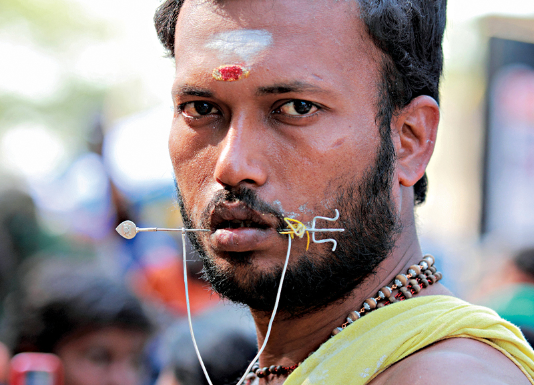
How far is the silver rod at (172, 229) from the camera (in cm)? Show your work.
Opposite edges: (136, 229), (209, 229)
Actual size ≈ 27.6 cm
Size in pixels = 209 - 136 = 73 px
Focal length ≈ 550 px
Distance = focal length × actual size / size in pixels = 550 × 27.6 / 73 = 207.9 cm
